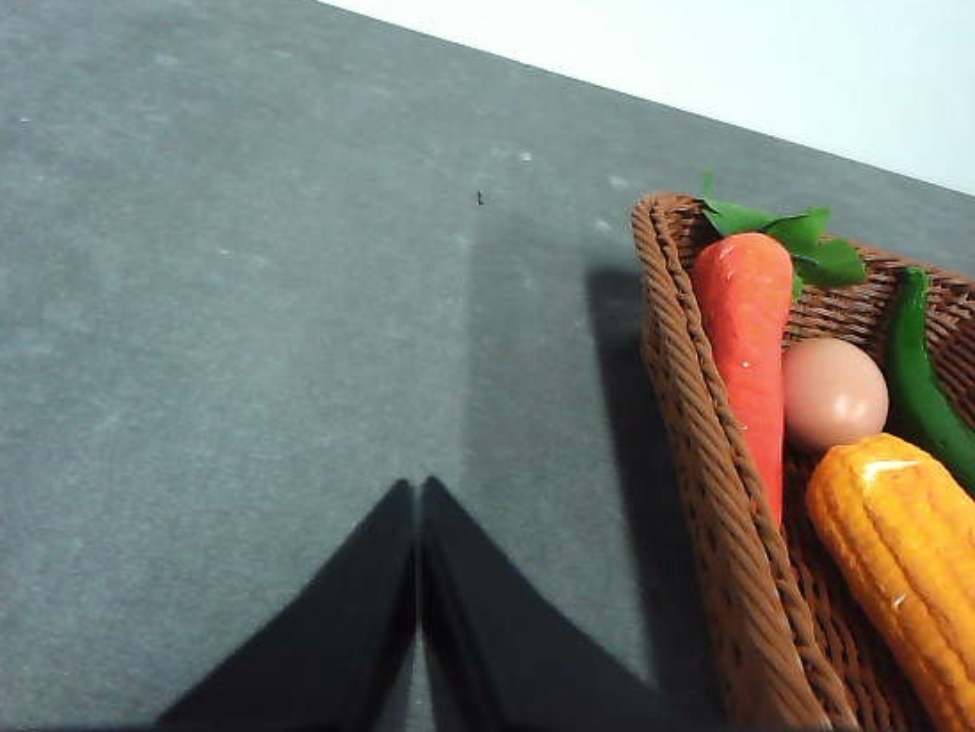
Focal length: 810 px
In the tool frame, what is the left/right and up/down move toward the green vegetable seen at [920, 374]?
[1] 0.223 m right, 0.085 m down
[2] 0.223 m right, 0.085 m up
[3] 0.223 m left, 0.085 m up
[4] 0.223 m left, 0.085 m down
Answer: 1
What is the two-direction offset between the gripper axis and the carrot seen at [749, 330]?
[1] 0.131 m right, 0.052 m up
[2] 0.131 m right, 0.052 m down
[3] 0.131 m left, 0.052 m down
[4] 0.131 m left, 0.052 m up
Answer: 2
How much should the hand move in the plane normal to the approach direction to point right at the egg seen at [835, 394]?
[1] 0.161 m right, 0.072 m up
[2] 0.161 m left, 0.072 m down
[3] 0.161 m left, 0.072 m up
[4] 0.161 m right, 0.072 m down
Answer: 4
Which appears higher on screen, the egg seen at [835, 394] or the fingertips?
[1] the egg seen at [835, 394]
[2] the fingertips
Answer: 1
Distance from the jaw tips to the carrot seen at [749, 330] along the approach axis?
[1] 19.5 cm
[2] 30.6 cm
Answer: 1
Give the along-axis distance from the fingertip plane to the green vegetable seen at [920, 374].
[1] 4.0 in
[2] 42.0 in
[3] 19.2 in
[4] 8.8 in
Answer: 4
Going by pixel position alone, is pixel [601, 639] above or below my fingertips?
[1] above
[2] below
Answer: 2
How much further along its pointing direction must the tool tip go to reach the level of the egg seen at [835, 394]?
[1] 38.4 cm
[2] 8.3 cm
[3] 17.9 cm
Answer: 3
